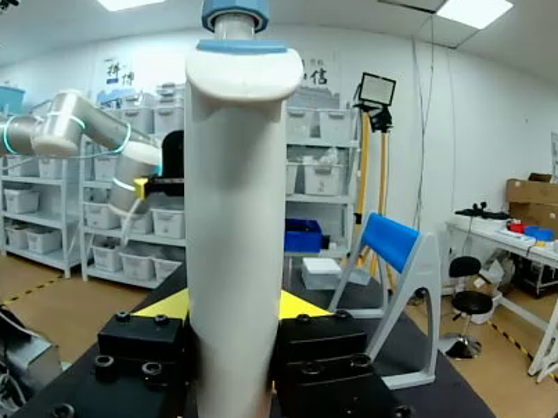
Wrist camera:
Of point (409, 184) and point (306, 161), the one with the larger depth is point (409, 184).
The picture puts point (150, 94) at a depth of 2.15 m.
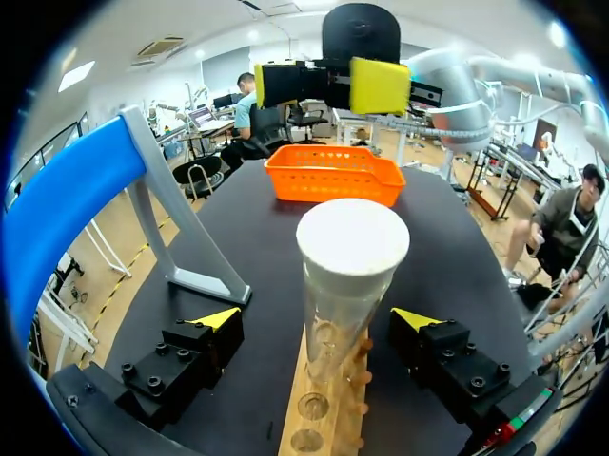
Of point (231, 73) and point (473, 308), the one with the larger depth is point (231, 73).
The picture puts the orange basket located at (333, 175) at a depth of 0.37 m.
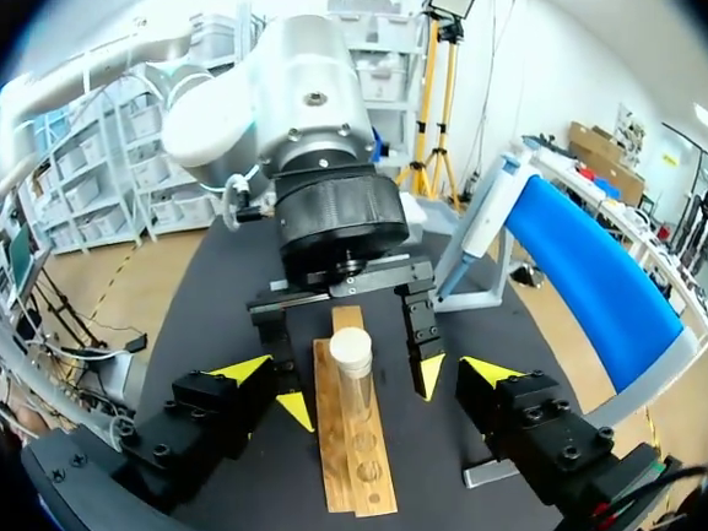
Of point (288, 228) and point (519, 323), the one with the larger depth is point (519, 323).
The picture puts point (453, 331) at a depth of 0.38 m.
